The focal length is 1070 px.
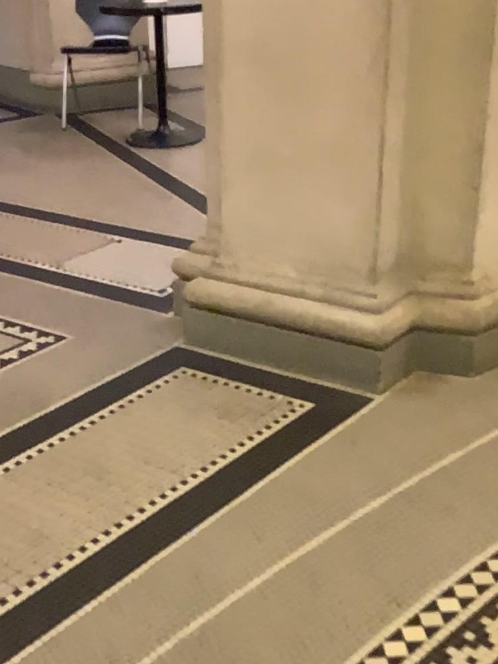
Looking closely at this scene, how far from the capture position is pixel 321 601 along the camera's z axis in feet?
7.04

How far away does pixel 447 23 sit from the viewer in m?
2.93

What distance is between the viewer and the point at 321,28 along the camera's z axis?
9.50 ft

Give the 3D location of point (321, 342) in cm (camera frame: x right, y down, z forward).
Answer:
(21, 3, 316)

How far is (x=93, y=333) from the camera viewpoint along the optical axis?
3.51m

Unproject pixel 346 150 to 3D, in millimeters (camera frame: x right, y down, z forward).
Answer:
(259, -484, 2957)

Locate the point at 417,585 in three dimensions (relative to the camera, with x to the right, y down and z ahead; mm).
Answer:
(347, 523, 2195)

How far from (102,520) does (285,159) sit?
1.21m

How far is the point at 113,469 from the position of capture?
267 cm

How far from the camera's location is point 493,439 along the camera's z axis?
2.77m

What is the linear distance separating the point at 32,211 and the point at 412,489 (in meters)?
2.79

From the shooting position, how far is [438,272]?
318cm

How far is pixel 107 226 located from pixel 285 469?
2.21 meters

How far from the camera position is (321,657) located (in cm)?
198

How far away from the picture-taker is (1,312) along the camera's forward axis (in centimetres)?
369
